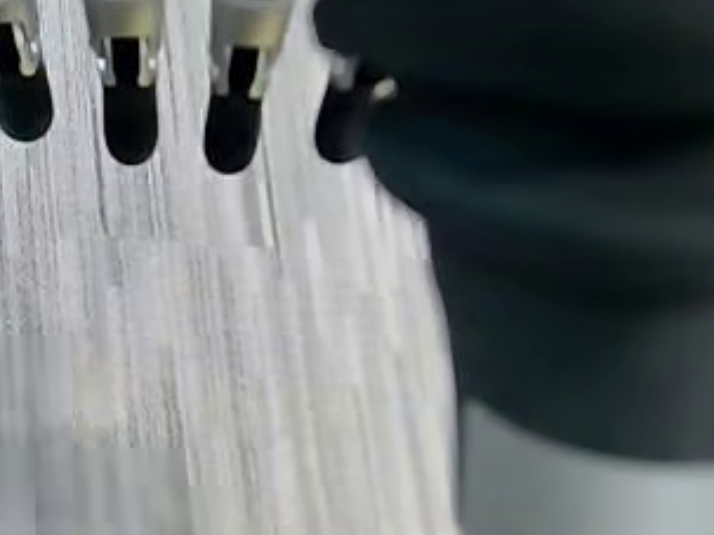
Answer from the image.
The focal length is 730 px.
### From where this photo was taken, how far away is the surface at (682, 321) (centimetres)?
10.8

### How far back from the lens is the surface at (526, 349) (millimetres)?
118

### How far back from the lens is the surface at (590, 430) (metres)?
0.122

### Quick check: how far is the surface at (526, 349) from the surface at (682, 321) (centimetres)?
2.1

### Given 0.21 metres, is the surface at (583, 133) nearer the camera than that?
Yes

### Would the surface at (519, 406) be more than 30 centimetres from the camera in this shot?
No

